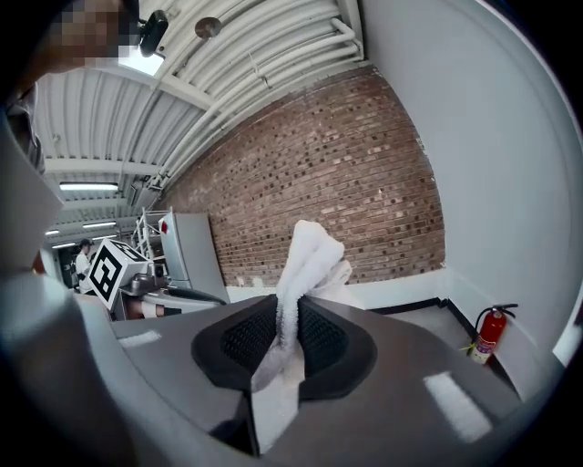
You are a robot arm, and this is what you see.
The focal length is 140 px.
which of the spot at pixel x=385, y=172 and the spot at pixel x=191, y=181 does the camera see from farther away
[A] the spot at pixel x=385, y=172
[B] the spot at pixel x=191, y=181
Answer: B
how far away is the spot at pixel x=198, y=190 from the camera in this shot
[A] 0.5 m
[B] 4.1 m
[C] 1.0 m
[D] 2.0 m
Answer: D
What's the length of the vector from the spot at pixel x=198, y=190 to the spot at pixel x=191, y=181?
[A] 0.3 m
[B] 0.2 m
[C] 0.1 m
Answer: A
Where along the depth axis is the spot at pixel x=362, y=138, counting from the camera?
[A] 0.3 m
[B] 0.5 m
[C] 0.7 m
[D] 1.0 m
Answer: D
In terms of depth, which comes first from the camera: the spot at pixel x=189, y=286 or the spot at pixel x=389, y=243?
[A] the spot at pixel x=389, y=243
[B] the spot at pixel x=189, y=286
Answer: A
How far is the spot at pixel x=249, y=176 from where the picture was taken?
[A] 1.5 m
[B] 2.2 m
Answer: A
